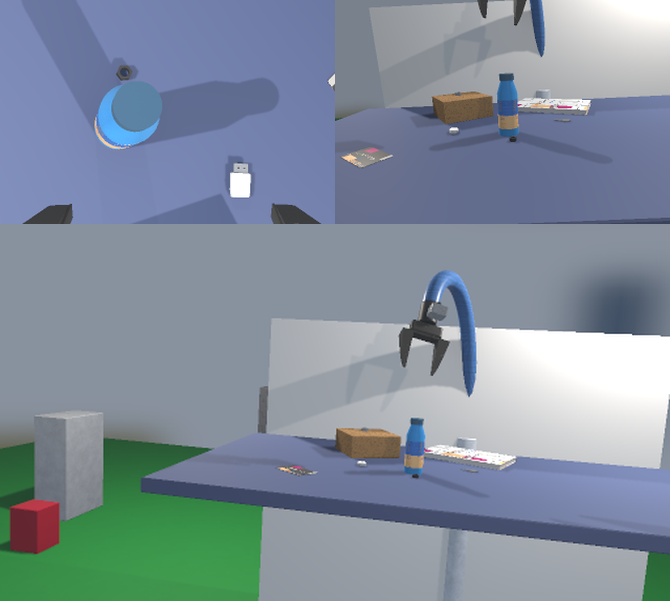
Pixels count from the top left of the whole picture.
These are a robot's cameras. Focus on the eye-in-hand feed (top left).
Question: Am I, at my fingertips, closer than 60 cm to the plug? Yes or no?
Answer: yes

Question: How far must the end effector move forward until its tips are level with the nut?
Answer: 24.6 cm

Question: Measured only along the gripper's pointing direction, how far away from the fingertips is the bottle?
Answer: 11.3 cm

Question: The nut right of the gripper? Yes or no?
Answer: no

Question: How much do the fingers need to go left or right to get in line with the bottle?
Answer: left: 2.6 cm

